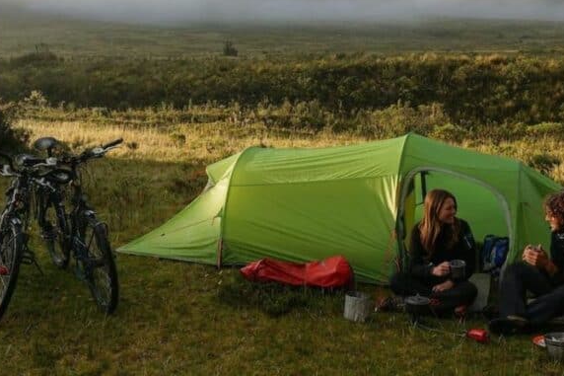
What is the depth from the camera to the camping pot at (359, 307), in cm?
652.0
